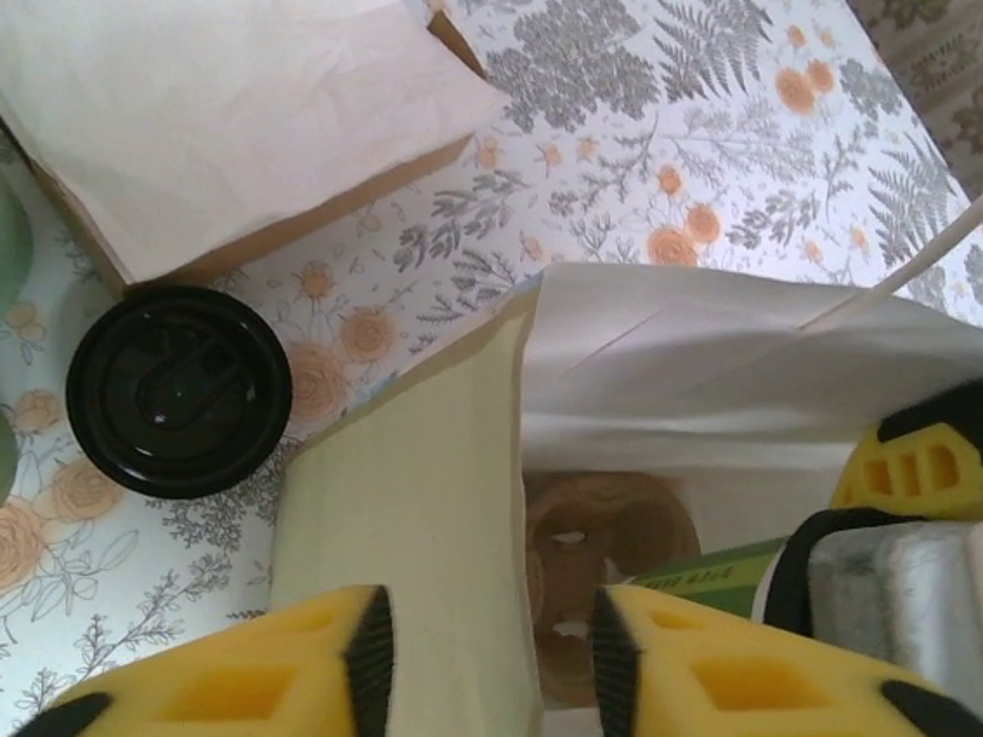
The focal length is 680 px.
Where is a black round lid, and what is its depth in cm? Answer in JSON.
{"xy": [181, 375], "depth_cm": 29.9}
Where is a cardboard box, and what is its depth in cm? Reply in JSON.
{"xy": [226, 259], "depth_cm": 31.0}
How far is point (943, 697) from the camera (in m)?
0.062
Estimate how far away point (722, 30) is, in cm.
53.1
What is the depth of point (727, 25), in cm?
53.4
